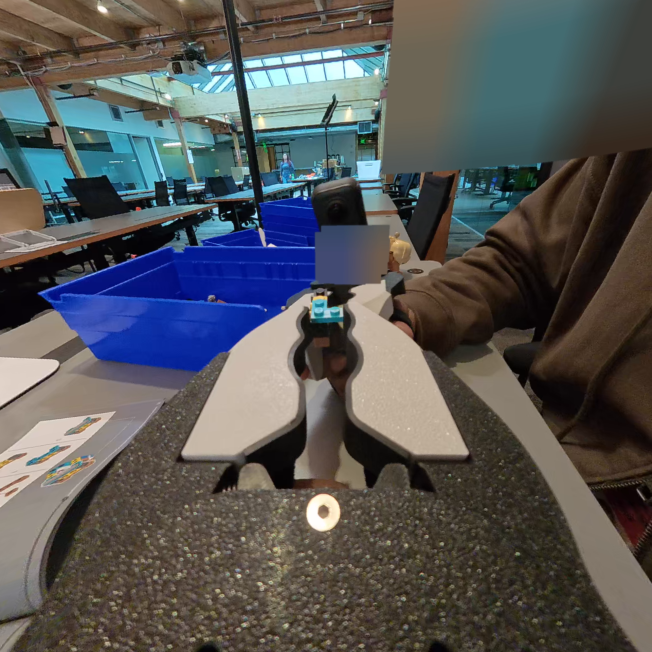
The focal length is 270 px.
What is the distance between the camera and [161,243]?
2580 millimetres

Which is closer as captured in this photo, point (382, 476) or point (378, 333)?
point (382, 476)

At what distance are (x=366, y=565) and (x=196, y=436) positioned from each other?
46mm

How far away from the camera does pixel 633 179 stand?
0.759ft

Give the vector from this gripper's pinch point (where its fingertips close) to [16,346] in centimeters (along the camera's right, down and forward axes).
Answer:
(-46.9, 4.1, 27.1)

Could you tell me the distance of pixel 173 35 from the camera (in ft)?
14.885

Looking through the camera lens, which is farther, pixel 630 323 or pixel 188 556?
pixel 630 323

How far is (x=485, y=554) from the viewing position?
45 mm

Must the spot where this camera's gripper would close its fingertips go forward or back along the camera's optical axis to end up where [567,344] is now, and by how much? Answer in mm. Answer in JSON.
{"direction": "forward", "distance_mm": 126}

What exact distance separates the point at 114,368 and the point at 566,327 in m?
0.537

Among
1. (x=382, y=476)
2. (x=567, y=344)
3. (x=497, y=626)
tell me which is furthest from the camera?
(x=567, y=344)

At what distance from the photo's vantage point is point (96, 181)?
2.551 m

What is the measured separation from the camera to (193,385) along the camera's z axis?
0.082m

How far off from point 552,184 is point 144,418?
523 mm

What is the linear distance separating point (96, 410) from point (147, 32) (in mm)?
7539

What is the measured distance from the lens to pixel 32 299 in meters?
1.662

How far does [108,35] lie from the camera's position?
4.543 meters

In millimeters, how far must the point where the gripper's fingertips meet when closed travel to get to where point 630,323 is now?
247

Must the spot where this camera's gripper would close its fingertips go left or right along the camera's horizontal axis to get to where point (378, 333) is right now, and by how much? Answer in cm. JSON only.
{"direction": "right", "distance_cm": 2.1}

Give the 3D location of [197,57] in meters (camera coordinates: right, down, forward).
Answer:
(-2.184, -4.579, 4.661)

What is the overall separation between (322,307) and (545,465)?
0.221 meters

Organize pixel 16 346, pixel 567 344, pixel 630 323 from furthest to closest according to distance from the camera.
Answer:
pixel 16 346, pixel 567 344, pixel 630 323

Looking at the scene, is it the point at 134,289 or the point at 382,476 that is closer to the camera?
the point at 382,476

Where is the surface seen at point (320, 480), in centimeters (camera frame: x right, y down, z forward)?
(-0.5, 12.0, 21.2)

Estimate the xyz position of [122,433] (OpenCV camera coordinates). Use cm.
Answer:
(-18.3, 9.6, 24.6)

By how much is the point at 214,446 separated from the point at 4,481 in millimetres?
263

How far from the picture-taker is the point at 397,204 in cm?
244.9
